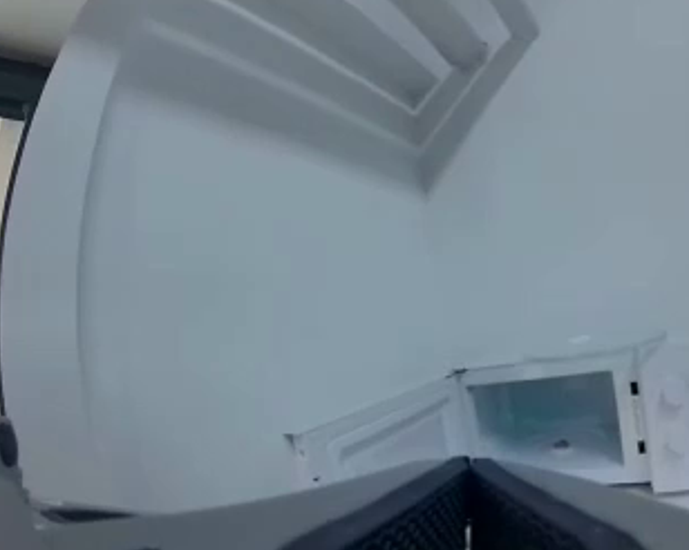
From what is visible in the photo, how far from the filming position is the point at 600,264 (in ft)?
2.295

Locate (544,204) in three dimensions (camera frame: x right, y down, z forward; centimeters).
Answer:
(54.9, -21.1, 83.0)

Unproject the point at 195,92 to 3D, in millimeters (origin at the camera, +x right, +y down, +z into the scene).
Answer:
(-326, -367, 690)

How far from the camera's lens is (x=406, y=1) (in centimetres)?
83.7

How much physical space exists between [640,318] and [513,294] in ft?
1.202

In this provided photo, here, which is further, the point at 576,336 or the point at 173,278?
the point at 576,336

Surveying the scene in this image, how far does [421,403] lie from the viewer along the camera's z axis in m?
0.507

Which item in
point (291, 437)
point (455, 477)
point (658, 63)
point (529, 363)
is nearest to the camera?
point (455, 477)

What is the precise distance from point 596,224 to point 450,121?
0.637 metres

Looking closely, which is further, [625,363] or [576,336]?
[576,336]

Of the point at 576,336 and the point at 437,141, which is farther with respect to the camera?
the point at 437,141

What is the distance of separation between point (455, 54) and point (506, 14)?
21.9cm

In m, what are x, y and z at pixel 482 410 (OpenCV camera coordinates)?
(0.280, 0.296, 0.652)

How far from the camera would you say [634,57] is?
2.082 ft

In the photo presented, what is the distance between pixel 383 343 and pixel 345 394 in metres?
0.179

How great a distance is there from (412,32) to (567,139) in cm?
64.5

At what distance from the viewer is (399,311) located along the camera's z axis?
3.046 ft

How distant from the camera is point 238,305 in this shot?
2.163 feet

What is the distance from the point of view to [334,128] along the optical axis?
943mm

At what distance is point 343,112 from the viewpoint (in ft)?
3.221

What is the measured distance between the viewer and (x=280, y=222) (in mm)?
764

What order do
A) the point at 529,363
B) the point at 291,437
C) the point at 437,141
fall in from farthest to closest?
the point at 437,141 → the point at 529,363 → the point at 291,437

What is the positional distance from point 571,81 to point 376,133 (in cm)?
63.1
